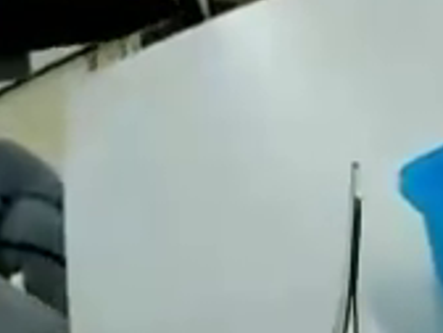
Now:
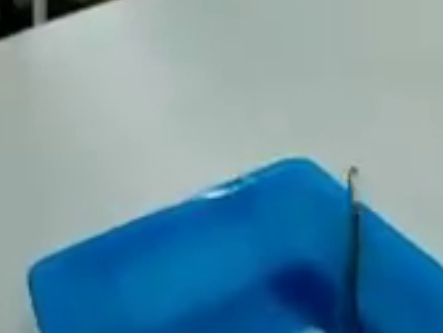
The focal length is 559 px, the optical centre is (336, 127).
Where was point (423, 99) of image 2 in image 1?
out of view
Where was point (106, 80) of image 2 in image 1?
[339, 47]
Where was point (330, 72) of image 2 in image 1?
out of view
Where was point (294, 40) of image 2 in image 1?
out of view
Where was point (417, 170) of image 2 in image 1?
out of view
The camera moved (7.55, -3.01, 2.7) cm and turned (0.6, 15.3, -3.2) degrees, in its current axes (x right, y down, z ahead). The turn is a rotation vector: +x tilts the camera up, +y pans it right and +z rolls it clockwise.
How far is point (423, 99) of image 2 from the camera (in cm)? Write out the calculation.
Same point in image 1: out of view, so can't triangulate
Depth by eye: about 38.2 cm
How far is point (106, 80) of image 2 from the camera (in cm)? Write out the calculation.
Same point in image 1: (339, 47)
Lens distortion: too large to triangulate
Depth by eye: about 45.9 cm
